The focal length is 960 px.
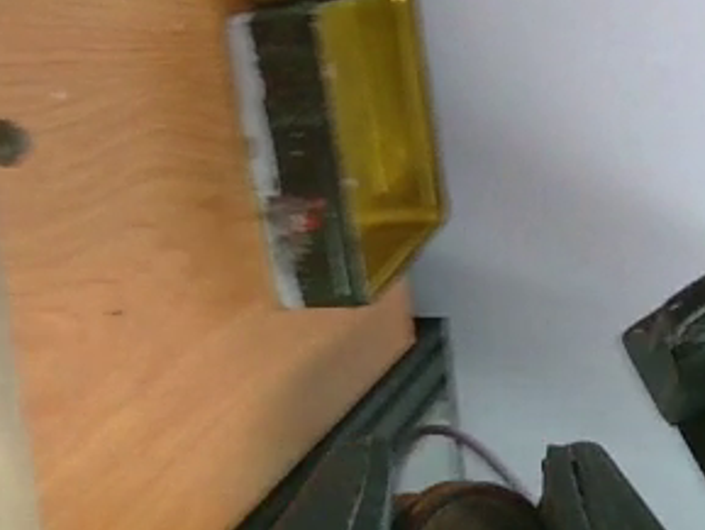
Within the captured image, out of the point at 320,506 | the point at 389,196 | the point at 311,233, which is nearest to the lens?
the point at 320,506

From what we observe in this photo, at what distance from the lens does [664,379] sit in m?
0.162

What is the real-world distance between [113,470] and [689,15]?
1.686 ft

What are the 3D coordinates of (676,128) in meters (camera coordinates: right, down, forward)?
(0.249, -0.104, 0.706)

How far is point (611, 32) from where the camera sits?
0.705 metres

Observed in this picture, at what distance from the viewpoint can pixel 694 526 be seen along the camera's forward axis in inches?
31.52

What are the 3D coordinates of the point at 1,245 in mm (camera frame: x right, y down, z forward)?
(-126, -8, 361)

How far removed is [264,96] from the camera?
0.508 m

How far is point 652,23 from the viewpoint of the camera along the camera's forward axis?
692mm

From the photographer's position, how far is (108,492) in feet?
1.366

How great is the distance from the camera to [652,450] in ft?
2.590

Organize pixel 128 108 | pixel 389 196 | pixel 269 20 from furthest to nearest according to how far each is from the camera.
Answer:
pixel 389 196 → pixel 269 20 → pixel 128 108

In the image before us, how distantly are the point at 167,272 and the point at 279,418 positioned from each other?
0.440ft

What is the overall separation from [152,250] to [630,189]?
1.390 ft

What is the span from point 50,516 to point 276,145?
217mm

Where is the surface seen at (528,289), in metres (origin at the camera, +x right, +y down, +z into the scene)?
(0.146, 0.020, 0.788)

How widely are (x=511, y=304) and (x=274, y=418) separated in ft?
1.008

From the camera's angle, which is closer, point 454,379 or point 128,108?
point 128,108

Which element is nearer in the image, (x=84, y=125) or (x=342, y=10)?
(x=84, y=125)

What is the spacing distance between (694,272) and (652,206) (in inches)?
2.41

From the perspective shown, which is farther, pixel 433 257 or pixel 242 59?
pixel 433 257

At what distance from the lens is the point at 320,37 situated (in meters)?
0.488

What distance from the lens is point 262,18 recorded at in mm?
494
